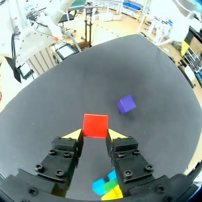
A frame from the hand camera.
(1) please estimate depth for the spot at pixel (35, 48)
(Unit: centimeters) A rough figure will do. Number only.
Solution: 30
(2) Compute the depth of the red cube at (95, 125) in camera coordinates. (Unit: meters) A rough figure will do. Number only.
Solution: 0.11
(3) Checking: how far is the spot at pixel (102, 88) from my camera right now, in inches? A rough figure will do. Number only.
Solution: 9
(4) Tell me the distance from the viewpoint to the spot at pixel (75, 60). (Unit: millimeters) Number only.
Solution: 248
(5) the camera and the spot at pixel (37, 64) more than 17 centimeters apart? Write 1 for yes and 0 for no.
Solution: 1
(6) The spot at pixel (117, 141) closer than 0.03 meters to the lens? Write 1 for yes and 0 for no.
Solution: 0
